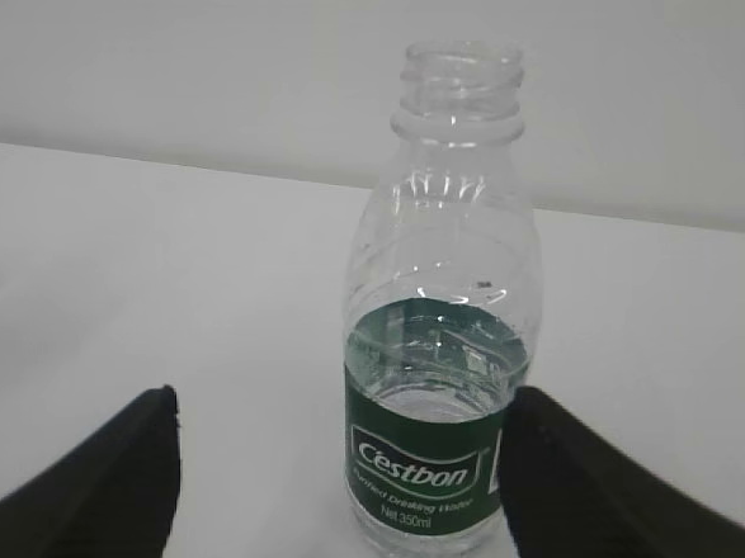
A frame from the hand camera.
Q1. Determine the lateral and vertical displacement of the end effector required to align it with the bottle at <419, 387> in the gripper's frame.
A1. right: 0.024 meters, down: 0.026 meters

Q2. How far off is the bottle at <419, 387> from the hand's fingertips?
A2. 0.057 meters

